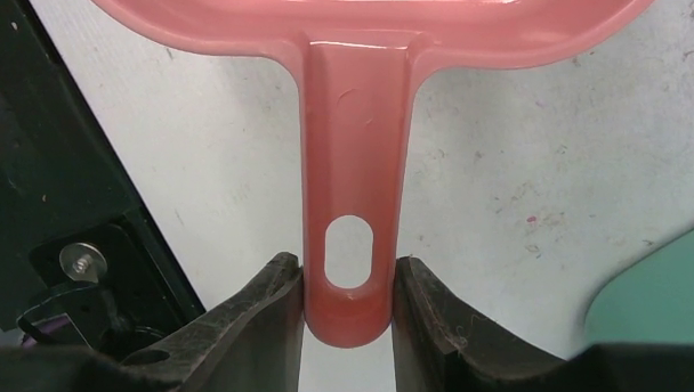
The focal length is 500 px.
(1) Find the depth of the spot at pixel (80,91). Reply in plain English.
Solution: Measured from the camera, the spot at pixel (80,91) is 27.6 cm away.
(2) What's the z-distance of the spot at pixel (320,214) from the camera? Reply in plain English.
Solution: Measured from the camera, the spot at pixel (320,214) is 12.5 cm away.
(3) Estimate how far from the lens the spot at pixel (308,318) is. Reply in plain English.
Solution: The depth of the spot at pixel (308,318) is 13.9 cm.
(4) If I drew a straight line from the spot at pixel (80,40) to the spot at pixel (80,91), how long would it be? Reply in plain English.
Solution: The straight-line distance between the spot at pixel (80,40) and the spot at pixel (80,91) is 2.8 cm.
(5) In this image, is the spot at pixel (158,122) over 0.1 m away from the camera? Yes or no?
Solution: yes
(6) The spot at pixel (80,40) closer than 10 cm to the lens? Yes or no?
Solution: no
